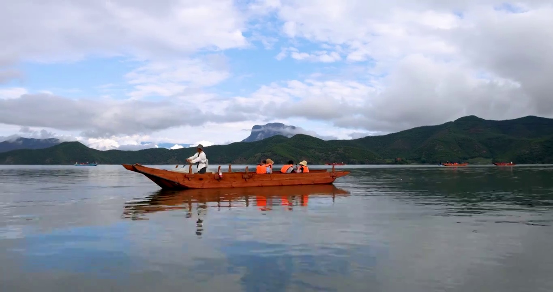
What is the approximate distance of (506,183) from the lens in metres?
41.3

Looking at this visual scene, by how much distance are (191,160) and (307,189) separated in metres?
9.49

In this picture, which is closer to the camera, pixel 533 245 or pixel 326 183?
pixel 533 245

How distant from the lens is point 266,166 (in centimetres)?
3481

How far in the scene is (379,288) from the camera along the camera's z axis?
7883 millimetres

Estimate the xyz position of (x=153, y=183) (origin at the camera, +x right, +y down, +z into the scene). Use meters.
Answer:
(-13.00, 3.92, 42.75)

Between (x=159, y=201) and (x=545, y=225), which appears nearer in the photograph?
(x=545, y=225)

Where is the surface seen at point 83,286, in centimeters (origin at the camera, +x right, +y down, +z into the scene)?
(-379, 276, 793)

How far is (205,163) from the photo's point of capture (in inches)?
1236

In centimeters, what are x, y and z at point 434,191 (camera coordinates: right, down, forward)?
(1249, 358, 3200)

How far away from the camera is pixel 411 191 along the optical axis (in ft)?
104

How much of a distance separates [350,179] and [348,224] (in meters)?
39.7

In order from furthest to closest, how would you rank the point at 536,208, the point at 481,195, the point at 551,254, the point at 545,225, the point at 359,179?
1. the point at 359,179
2. the point at 481,195
3. the point at 536,208
4. the point at 545,225
5. the point at 551,254

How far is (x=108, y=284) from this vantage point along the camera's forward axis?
8031mm

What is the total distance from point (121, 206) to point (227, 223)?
8.53 meters

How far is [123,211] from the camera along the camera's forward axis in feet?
62.1

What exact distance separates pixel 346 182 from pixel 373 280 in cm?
3675

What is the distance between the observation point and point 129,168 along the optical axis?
29.9 m

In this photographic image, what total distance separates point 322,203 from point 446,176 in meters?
43.2

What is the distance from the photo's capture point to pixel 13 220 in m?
16.2

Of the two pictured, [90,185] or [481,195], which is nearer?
[481,195]

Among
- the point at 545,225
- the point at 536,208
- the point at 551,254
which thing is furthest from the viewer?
the point at 536,208

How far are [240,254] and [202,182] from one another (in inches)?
826
